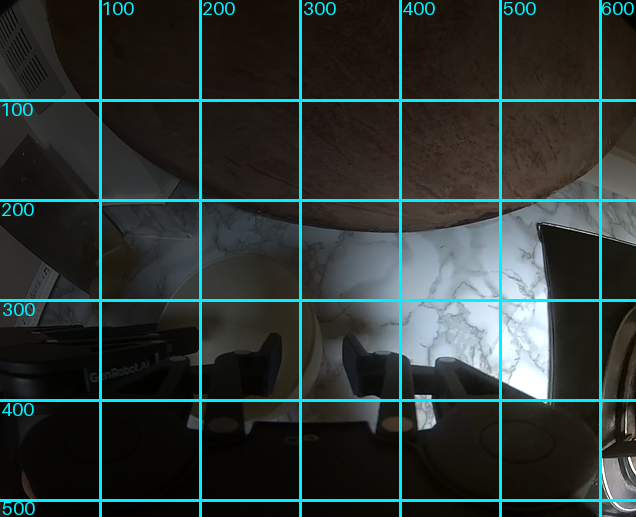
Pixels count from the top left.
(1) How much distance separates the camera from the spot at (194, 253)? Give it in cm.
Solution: Around 29.2 centimetres
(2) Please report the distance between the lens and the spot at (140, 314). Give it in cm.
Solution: Around 26.9 centimetres
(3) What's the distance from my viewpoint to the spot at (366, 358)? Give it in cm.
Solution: Around 10.3 centimetres
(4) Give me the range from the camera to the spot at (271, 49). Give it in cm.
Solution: Around 12.1 centimetres
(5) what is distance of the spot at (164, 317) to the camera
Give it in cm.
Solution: Around 19.1 centimetres
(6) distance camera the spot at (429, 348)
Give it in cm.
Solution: Around 20.1 centimetres
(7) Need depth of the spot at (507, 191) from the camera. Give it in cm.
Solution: Around 17.6 centimetres
